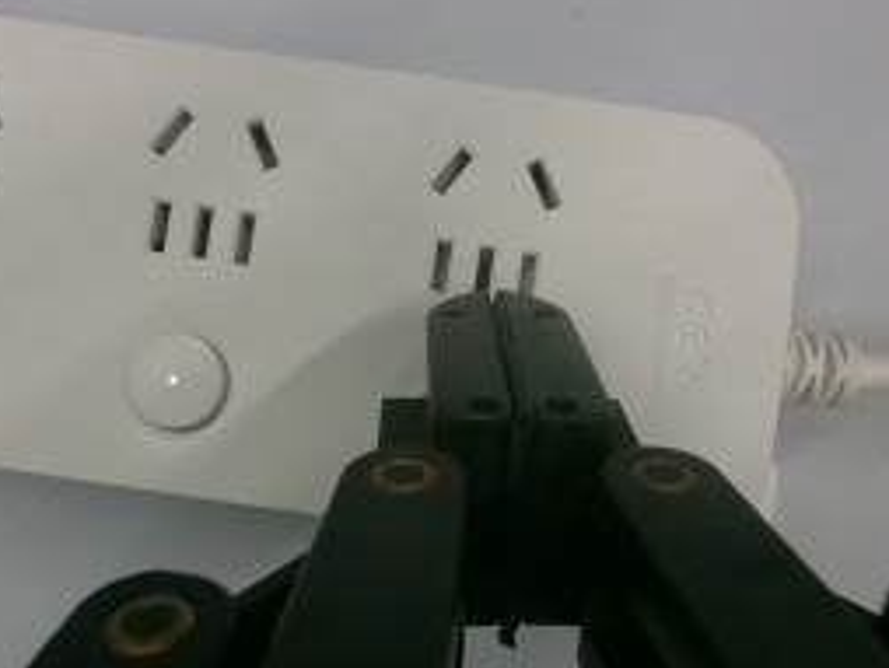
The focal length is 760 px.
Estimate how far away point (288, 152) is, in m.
0.114
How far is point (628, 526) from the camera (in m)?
0.070
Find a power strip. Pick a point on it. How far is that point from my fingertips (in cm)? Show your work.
Where the fingertips would meet: at (471, 359), depth ≈ 10.8 cm
Power strip: at (85, 250), depth ≈ 11.3 cm
Ahead = object depth − fingertip depth = 11.3 − 10.8 = 0.5 cm
Right of the fingertips ≈ -5.7 cm
Down from the fingertips ≈ -1.7 cm
Total distance = √(ahead² + right² + down²) = √(0.5² + (-5.7)² + (-1.7)²) = 6.0 cm
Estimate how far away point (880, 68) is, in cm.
14.6
